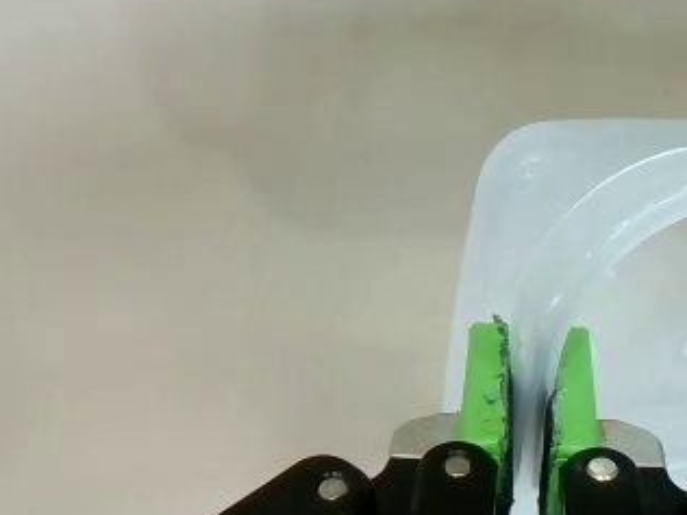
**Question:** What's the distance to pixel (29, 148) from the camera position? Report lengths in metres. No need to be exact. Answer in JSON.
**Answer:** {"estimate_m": 0.31}

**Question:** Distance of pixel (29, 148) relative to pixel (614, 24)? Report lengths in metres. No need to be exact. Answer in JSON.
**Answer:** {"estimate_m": 0.26}

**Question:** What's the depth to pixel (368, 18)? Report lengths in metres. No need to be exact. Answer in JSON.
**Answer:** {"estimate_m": 0.31}

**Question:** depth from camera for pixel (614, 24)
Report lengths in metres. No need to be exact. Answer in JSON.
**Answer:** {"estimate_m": 0.33}

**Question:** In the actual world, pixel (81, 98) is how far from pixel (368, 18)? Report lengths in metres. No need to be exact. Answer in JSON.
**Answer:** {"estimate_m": 0.12}

